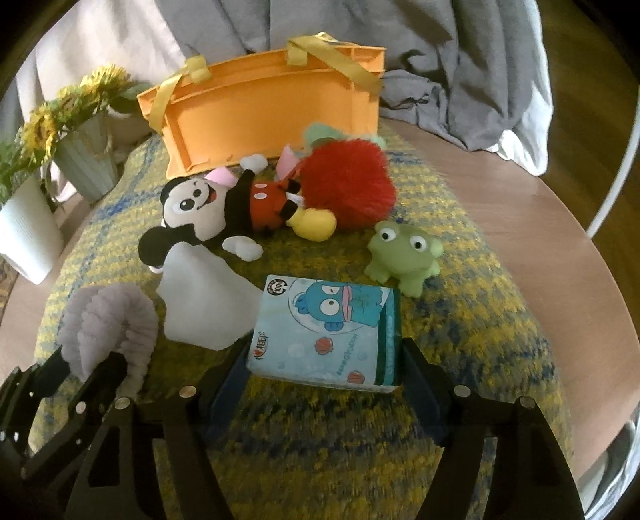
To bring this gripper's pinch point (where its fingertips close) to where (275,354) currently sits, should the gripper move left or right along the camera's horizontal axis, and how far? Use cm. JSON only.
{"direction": "left", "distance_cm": 2.2}

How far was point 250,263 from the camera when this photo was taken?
0.180 metres

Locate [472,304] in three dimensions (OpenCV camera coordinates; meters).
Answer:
(0.103, 0.020, 0.148)

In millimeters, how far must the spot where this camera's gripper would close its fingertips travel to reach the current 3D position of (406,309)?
58

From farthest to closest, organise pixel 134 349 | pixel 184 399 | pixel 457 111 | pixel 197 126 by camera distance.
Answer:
1. pixel 457 111
2. pixel 197 126
3. pixel 134 349
4. pixel 184 399

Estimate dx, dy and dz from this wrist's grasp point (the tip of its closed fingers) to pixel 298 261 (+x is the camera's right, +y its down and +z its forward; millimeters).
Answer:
(-20, -46, 50)

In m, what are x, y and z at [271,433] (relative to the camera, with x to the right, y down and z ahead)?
(-0.027, 0.084, 0.109)

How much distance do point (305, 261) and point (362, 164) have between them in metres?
0.081

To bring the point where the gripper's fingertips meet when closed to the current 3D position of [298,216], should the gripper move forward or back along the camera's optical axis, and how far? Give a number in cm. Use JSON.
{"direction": "forward", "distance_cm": 4.5}

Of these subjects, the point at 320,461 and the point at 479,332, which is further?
the point at 479,332

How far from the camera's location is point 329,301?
0.115m

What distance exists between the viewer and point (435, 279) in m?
0.163

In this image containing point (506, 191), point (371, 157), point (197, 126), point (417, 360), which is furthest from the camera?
point (506, 191)

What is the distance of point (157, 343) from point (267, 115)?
0.254 m

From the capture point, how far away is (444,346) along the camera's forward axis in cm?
13.3

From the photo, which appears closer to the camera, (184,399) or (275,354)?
(184,399)

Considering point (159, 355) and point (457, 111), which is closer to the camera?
point (159, 355)

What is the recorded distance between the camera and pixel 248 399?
0.394ft

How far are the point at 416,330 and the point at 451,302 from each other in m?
0.034

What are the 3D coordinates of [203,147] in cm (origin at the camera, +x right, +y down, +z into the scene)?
(-15.1, -16.0, 25.4)

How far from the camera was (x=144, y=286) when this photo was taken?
0.563 feet

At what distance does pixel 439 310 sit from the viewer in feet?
0.486

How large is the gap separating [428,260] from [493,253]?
0.097 m

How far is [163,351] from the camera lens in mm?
137

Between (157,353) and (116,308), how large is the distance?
0.158 ft

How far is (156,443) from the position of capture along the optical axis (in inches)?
3.82
